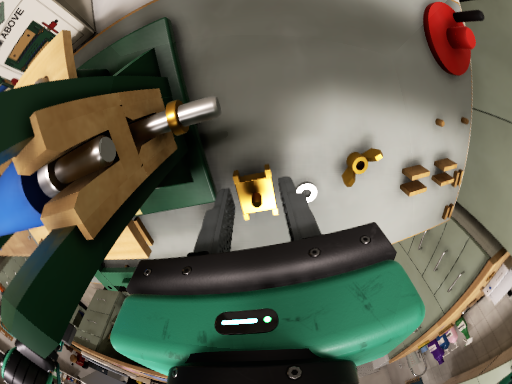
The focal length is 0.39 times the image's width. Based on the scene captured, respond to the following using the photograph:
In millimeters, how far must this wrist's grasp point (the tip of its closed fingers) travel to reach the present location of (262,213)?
46

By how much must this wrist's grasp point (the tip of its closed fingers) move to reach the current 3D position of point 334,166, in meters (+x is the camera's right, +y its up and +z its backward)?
(0.075, 0.025, -0.016)

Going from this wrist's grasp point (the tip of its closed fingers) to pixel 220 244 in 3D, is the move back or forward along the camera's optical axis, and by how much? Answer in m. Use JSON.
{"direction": "back", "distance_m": 0.058}

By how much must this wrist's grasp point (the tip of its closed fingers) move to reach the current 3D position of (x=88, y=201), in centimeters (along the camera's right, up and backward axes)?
(-5.2, -0.2, 11.8)

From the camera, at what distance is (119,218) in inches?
2.62

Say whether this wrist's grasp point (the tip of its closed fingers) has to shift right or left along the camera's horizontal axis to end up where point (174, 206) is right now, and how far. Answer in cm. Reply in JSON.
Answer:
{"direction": "left", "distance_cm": 7.9}

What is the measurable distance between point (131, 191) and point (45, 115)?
4.7cm

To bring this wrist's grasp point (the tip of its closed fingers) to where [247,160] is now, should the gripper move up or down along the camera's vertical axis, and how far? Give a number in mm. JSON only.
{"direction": "up", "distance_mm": 29}

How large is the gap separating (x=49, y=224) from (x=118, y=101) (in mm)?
57

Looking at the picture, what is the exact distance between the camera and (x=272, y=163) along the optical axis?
0.585 feet

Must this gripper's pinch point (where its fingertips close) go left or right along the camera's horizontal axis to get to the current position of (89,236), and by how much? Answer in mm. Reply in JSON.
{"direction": "left", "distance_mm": 51}

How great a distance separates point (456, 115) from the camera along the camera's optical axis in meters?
0.145

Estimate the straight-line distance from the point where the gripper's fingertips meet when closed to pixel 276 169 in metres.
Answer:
0.033

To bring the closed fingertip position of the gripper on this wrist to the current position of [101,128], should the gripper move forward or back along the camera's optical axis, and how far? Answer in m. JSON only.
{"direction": "back", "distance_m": 0.109}

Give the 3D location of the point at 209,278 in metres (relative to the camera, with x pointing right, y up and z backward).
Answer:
(-0.017, -0.032, -0.068)

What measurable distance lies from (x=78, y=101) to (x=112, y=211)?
4.1cm

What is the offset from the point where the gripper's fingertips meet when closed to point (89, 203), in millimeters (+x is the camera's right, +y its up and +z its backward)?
(-52, -3, 117)

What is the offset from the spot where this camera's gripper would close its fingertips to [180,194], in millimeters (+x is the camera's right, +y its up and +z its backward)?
(-70, -1, -11)

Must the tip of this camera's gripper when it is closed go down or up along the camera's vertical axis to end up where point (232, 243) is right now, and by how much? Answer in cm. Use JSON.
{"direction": "down", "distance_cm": 5.9}

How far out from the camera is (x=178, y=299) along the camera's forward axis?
0.199ft
